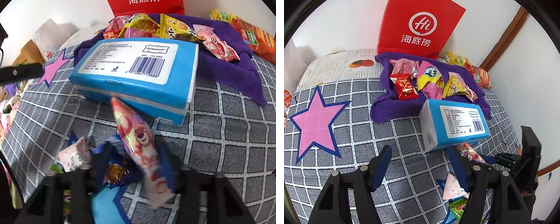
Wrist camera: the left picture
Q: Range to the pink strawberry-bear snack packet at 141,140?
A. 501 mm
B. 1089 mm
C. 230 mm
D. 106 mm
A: D. 106 mm
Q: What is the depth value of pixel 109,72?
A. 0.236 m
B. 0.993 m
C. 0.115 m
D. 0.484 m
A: C. 0.115 m
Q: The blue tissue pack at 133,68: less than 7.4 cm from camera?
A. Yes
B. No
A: B. No
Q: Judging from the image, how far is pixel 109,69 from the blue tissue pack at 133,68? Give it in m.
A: 0.027 m
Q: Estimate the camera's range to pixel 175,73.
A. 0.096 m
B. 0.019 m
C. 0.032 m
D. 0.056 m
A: A. 0.096 m
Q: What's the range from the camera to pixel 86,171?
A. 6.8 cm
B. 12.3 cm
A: A. 6.8 cm
